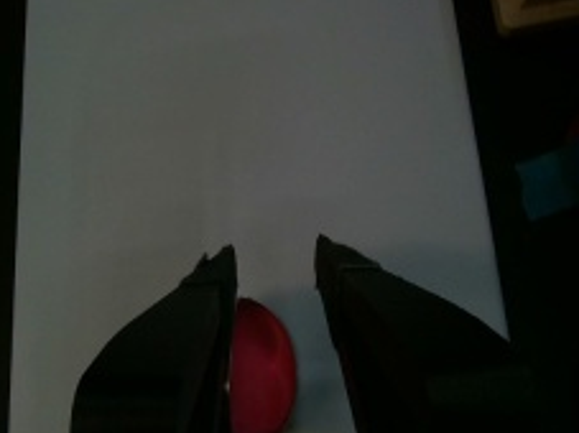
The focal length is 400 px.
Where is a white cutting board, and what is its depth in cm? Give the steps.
Pixel: (235, 120)
Opposite edges: (19, 216), (488, 216)
Apparent size = 488 - 19 = 469 px
True size ≈ 27.5 cm
Distance = focal length * true size / apparent size = 400 * 27.5 / 469 = 23.5 cm
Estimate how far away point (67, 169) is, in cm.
24.9
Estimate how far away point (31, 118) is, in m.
0.258
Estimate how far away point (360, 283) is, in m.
0.106
